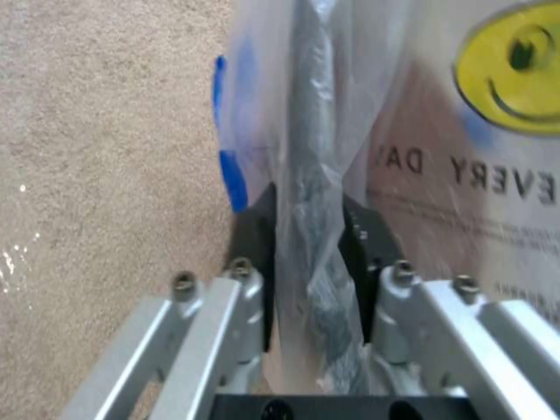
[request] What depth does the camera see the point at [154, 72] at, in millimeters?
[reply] 316 millimeters
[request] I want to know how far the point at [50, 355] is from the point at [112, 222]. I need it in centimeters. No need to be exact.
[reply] 10 centimeters
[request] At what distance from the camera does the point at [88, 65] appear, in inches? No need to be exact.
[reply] 12 inches
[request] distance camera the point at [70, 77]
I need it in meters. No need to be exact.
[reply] 0.29 meters
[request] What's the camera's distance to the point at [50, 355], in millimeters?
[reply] 256 millimeters
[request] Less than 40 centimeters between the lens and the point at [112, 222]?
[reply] yes
